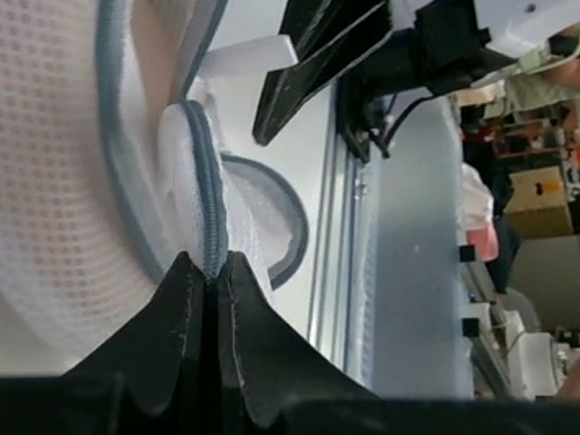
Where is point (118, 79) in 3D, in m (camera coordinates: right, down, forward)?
(-0.042, -0.034, 0.151)

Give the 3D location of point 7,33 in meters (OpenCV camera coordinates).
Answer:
(-0.068, -0.045, 0.145)

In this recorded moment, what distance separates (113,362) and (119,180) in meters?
0.084

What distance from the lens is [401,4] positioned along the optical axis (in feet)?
2.994

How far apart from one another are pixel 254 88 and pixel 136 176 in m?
0.292

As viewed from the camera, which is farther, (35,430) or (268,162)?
(268,162)

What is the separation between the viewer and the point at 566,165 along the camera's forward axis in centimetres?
356.3

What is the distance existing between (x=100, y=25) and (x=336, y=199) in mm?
432

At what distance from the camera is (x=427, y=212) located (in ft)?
2.845

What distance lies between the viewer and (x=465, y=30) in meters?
0.584

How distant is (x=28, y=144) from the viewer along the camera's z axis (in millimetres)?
155

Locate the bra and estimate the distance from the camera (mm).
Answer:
(168, 25), 185 mm

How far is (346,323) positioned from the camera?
1.799 feet

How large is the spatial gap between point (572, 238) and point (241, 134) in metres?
3.264

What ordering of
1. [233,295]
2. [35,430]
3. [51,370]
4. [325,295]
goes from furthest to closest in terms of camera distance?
[325,295], [51,370], [233,295], [35,430]

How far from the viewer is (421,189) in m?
0.858

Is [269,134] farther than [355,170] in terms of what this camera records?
No

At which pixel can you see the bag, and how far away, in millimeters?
(28, 139), 155 millimeters

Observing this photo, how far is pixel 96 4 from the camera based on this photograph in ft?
0.478
